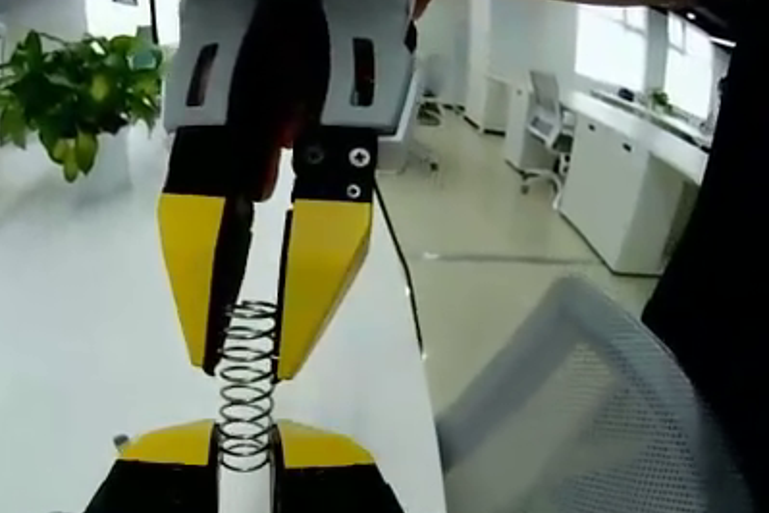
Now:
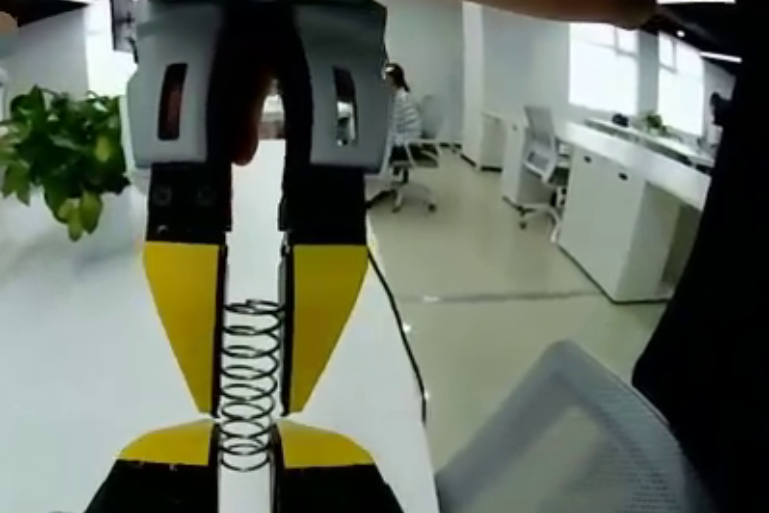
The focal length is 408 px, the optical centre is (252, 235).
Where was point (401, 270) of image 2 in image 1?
[402, 226]
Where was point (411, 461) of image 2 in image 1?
[410, 405]
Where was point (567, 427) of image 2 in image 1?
[574, 370]
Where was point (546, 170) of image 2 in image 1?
[550, 136]
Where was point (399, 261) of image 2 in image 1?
[400, 217]
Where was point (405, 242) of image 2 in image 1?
[406, 199]
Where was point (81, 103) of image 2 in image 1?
[78, 43]
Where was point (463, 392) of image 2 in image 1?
[460, 351]
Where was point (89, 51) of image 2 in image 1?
[89, 7]
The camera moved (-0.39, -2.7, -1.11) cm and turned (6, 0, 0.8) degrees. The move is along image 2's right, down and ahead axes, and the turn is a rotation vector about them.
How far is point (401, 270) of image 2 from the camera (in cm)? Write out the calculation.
Match in image 1: (402, 226)
Lens distortion: too large to triangulate
Estimated depth: about 220.8 cm
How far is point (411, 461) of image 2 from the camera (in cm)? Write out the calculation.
Match in image 1: (410, 405)
Lens distortion: too large to triangulate
Estimated depth: about 31.1 cm
